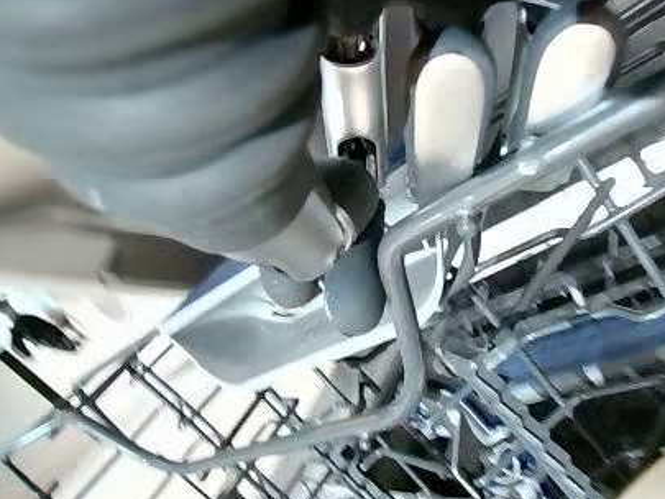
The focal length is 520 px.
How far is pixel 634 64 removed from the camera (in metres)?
0.26

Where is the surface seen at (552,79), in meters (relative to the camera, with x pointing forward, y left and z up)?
(0.083, -0.035, 0.027)

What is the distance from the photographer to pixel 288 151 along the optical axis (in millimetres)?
62

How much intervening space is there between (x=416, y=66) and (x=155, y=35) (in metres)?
0.05

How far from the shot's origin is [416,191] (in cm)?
9.8

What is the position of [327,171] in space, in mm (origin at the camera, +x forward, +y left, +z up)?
(87, 1, 13)

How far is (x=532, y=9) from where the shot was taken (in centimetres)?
9.1

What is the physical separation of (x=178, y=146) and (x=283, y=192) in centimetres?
1.6

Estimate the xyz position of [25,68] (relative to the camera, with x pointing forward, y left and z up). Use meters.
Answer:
(0.046, 0.025, 0.015)

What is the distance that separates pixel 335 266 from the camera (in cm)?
9.4

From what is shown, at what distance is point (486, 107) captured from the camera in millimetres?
84

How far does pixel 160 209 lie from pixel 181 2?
0.03 meters

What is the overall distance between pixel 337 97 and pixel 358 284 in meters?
0.04

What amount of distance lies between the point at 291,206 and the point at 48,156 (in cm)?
2.8

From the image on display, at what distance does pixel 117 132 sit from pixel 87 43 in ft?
0.03

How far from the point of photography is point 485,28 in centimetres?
9.2

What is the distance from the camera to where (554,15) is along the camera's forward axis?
8.2cm

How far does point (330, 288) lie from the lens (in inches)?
4.06
